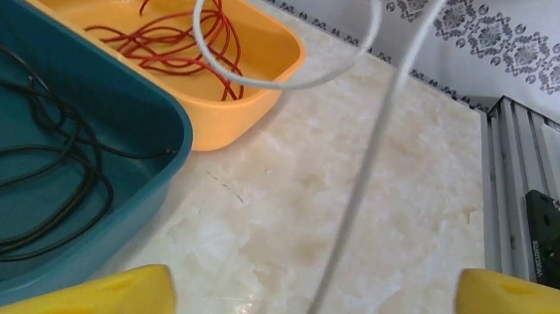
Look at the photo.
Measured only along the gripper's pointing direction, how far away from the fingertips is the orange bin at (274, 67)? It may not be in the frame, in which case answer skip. 32.1 cm
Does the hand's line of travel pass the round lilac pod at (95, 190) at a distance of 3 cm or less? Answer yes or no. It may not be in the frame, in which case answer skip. skip
